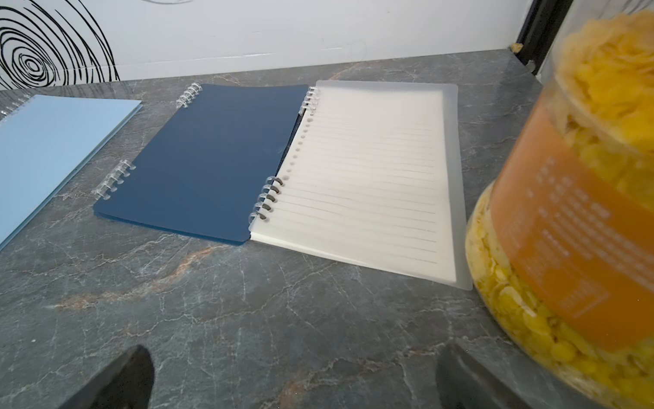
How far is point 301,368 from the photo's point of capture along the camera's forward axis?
6.58 inches

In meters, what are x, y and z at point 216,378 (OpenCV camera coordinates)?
(-0.064, 0.093, 0.164)

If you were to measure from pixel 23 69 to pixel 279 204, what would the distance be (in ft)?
1.814

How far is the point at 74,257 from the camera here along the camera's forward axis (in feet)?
0.702

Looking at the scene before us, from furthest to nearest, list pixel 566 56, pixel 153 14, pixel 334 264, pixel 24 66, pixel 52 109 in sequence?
pixel 24 66 > pixel 153 14 > pixel 52 109 > pixel 334 264 > pixel 566 56

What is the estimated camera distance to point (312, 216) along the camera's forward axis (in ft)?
0.743

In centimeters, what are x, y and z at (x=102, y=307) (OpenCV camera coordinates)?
(-15.7, 6.7, 18.9)

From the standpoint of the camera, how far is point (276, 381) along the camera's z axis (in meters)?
0.163

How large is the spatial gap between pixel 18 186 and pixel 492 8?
23.27 inches

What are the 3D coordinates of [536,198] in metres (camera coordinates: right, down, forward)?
(0.088, -0.003, 0.134)

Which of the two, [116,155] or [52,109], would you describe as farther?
[52,109]

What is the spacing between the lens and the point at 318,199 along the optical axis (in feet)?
0.779

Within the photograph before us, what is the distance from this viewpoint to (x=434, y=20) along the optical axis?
402 millimetres

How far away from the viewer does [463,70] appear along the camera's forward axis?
36.8 centimetres

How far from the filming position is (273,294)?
0.195m

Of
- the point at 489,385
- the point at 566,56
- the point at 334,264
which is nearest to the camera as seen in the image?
the point at 489,385

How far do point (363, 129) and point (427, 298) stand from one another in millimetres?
162

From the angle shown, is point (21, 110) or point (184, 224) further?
point (21, 110)

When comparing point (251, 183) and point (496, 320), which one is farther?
point (251, 183)

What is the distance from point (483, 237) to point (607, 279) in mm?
63

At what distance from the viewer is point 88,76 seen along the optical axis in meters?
0.439

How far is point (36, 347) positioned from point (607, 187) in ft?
0.995

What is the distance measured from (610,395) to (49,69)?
2.334 feet
